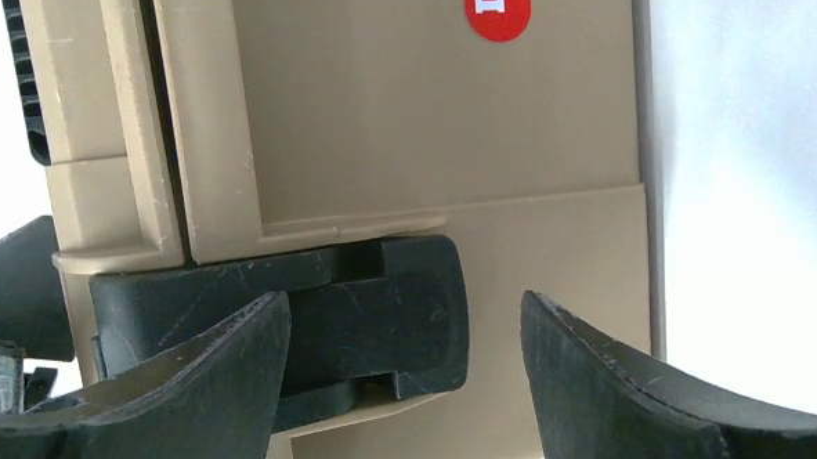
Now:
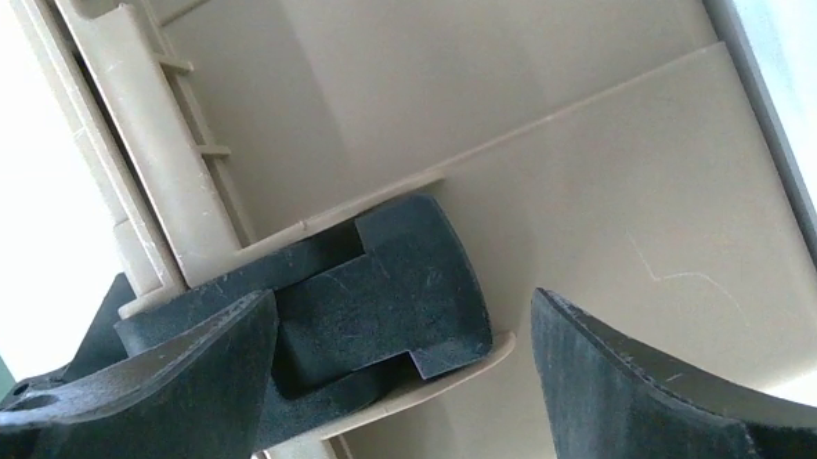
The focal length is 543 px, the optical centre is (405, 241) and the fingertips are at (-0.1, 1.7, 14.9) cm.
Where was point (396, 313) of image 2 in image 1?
[396, 337]
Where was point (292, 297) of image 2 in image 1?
[302, 300]
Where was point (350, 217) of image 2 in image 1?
[376, 237]
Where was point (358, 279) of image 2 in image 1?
[371, 299]
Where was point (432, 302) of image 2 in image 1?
[429, 334]
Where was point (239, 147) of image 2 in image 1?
[267, 130]
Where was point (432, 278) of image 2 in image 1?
[437, 314]
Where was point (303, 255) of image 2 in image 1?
[328, 261]
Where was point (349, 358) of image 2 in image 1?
[339, 367]
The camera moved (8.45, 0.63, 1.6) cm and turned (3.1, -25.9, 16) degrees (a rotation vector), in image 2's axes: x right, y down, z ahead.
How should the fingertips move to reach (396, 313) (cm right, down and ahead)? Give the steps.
Match in image 1: (396, 337)
Lens distortion: small
Corrected for the turn = (396, 337) rotated by (-3.1, 25.9, -16) degrees = (692, 342)
Disparity in x = 692 − 396 = 296 px
Pixels from centre = 692 − 405 = 287 px
Depth = (focal length × move right − pixels from centre × move ahead) / disparity = (543 × 8.45 − 287 × 1.6) / 296 = (4588.35 − 459.2) / 296 = 4129.15 / 296 = 13.9 cm
Right of the camera = (x − centre x) × depth / focal length = (396 − 405) × 13.9 / 543 = -0.2 cm
Down from the camera = (y − centre y) × depth / focal length = (313 − 241) × 13.9 / 543 = 1.8 cm
Offset = (right, down, depth) − fingertips = (-0.2, 1.8, 13.9) − (-0.1, 1.7, 14.9) = (-0.1, 0.1, -1.0) cm
Between the fingers? yes
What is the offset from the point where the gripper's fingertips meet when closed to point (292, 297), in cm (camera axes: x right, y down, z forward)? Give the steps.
Match in image 1: (302, 300)
Lens distortion: small
Corrected for the turn = (302, 300) rotated by (-3.1, 25.9, -16) degrees = (575, 324)
Disparity in x = 575 − 292 = 283 px
Pixels from centre = 575 − 405 = 170 px
Depth = (focal length × move right − pixels from centre × move ahead) / disparity = (543 × 8.45 − 170 × 1.6) / 283 = (4588.35 − 272) / 283 = 4316.35 / 283 = 15.3 cm
Right of the camera = (x − centre x) × depth / focal length = (292 − 405) × 15.3 / 543 = -3.2 cm
Down from the camera = (y − centre y) × depth / focal length = (297 − 241) × 15.3 / 543 = 1.6 cm
Offset = (right, down, depth) − fingertips = (-3.2, 1.6, 15.3) − (-0.1, 1.7, 14.9) = (-3.1, -0.1, 0.4) cm
Between the fingers? maybe
